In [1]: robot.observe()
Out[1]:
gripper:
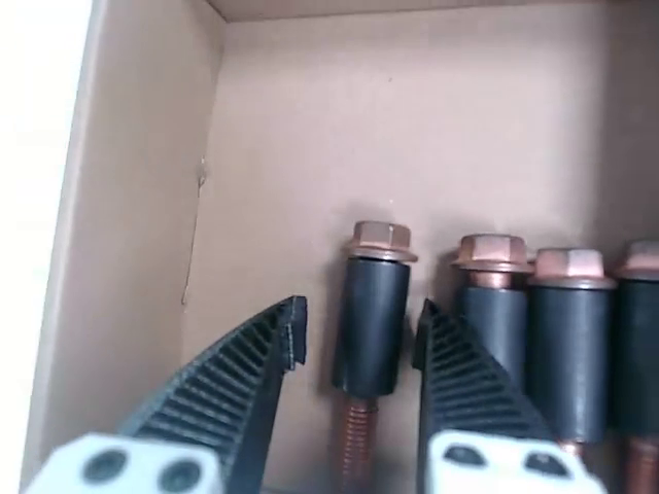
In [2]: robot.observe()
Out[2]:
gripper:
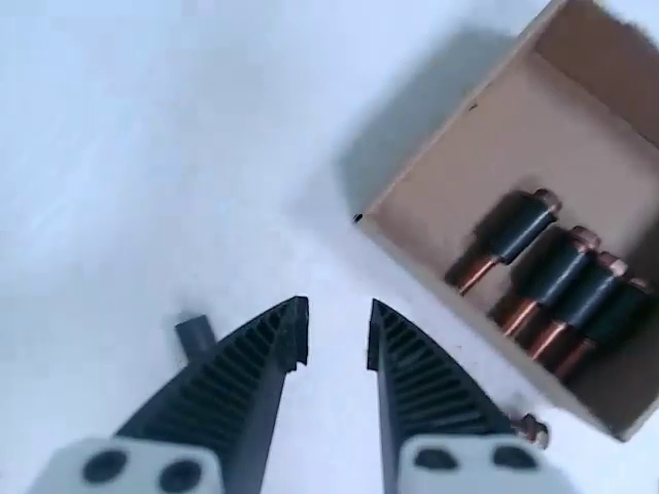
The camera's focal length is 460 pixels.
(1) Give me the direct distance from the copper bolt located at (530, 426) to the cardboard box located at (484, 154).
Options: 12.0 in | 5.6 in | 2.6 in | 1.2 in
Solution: 5.6 in
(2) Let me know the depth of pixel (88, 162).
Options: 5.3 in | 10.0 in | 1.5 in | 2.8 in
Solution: 10.0 in
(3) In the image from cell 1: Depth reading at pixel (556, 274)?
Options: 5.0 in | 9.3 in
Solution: 5.0 in
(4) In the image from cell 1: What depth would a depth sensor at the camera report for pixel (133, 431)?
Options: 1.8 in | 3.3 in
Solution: 3.3 in
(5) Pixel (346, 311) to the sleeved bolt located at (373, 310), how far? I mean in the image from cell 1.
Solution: 0.3 in
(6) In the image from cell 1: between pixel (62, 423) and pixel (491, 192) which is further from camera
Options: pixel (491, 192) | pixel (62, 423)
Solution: pixel (491, 192)
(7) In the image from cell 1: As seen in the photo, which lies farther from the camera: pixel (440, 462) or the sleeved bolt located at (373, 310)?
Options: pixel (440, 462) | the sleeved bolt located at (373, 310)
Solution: the sleeved bolt located at (373, 310)
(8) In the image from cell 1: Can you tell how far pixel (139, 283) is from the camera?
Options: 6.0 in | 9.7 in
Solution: 6.0 in
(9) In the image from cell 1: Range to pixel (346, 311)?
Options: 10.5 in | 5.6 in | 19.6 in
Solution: 5.6 in
